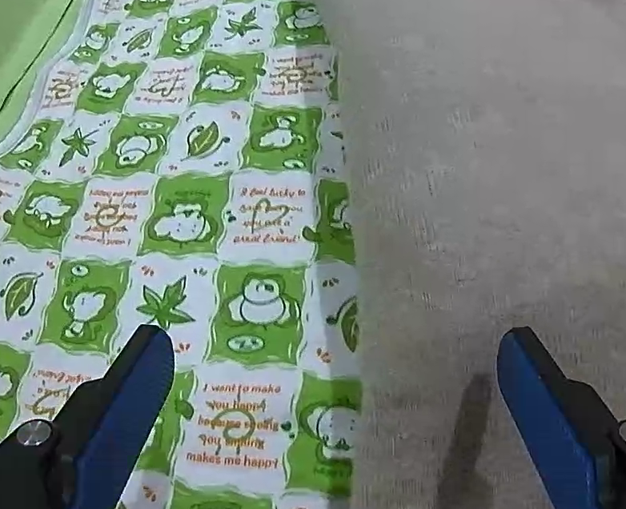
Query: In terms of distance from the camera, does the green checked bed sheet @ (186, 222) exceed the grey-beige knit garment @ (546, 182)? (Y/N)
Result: Y
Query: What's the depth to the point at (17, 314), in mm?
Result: 210 millimetres
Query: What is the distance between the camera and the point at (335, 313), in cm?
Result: 20.3 centimetres
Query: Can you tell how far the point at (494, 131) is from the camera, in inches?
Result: 7.1 inches
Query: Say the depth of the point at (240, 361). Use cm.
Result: 19.5 centimetres
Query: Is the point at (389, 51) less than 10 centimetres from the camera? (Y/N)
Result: N
